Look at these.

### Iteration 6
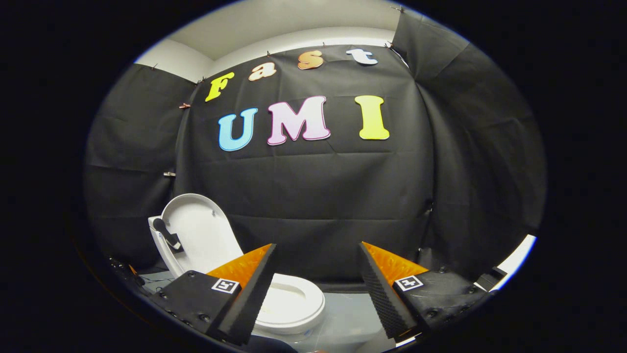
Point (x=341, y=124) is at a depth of 82 centimeters.
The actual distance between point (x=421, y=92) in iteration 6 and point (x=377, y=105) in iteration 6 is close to 33 centimeters.

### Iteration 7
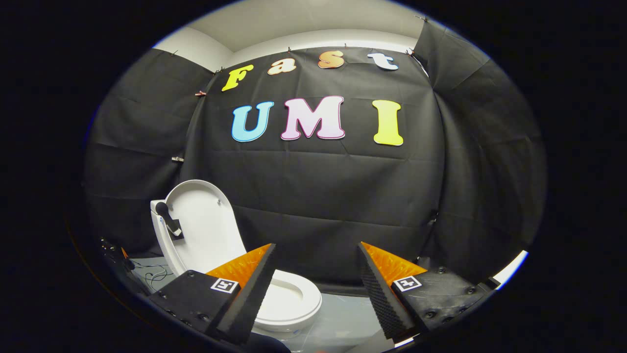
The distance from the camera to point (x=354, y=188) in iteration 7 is 79 centimeters.
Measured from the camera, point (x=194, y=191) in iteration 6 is 99 centimeters away.
